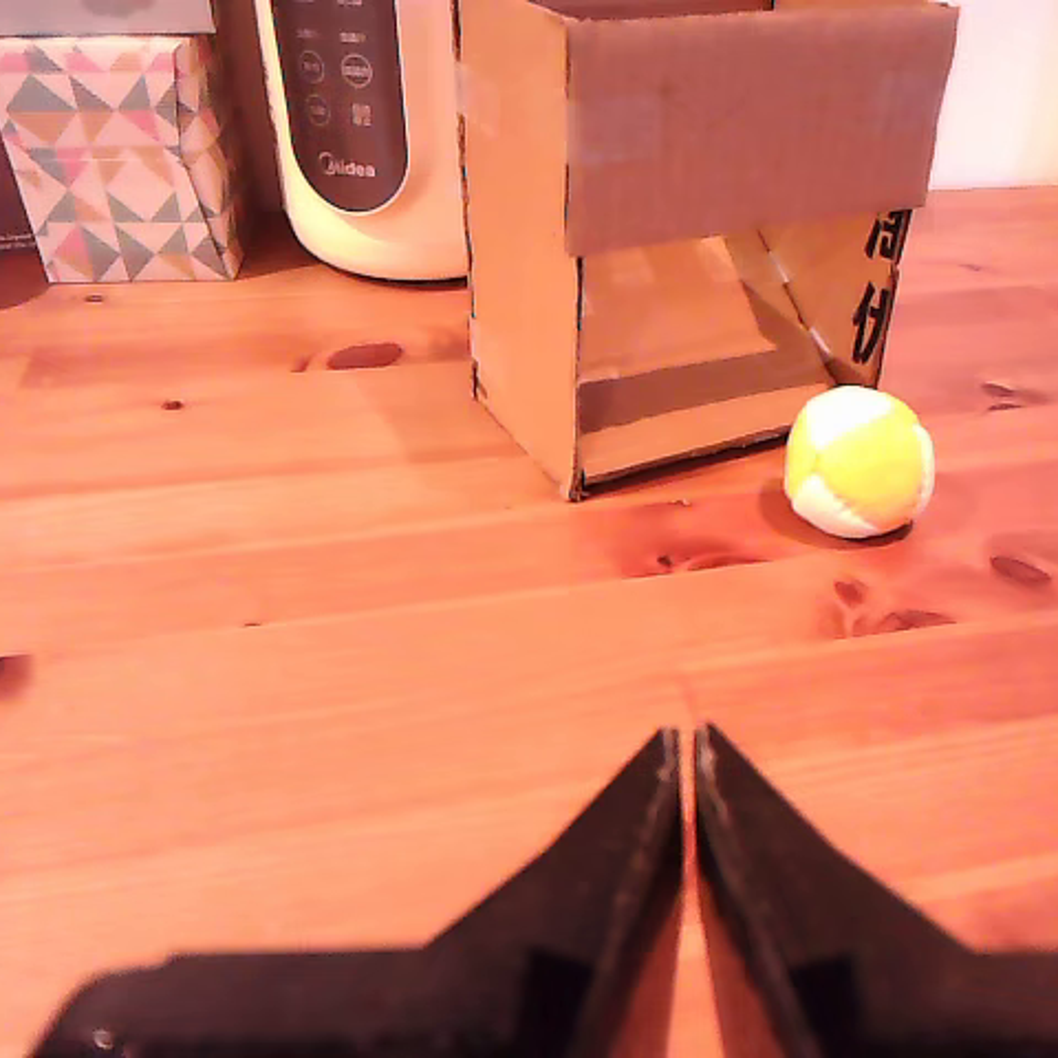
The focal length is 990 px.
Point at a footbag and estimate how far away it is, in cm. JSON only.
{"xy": [862, 463], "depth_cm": 36.6}
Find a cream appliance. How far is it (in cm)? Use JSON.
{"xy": [364, 133], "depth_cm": 50.1}
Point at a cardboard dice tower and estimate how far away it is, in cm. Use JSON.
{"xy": [695, 210], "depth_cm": 36.2}
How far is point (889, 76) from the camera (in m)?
0.37
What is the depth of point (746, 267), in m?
0.48
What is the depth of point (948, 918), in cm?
25.9
